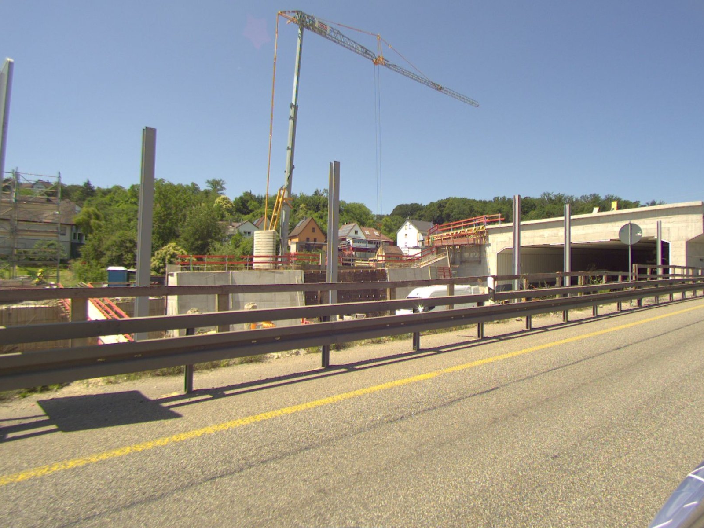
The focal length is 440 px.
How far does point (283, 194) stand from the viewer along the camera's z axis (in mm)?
47567

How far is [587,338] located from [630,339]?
78cm

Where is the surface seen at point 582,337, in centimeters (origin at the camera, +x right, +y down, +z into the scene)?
(480, 146, 912)

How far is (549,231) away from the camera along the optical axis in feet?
142

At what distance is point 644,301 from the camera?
16.8 metres

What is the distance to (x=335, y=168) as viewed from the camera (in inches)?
484

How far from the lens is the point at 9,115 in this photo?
390cm

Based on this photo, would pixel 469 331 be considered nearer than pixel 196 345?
Yes

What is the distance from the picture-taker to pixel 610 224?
39010 mm

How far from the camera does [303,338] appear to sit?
29618 mm

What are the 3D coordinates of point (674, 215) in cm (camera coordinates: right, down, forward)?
(2610, -376, 3532)

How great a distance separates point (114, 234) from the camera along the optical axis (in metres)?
58.0

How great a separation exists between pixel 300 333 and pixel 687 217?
104 ft

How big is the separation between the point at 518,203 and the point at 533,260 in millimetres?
36328

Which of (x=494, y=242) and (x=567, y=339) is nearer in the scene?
(x=567, y=339)

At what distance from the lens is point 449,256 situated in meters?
49.4

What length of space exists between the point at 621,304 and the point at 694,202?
25788 mm

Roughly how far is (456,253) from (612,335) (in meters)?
43.1

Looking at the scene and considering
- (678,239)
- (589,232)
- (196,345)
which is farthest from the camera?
(589,232)

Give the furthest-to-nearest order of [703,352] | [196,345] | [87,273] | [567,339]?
1. [87,273]
2. [196,345]
3. [567,339]
4. [703,352]

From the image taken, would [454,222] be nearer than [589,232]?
No

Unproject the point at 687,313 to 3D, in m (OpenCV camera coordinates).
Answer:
(10.03, 1.43, 13.06)

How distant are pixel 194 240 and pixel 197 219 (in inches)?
119
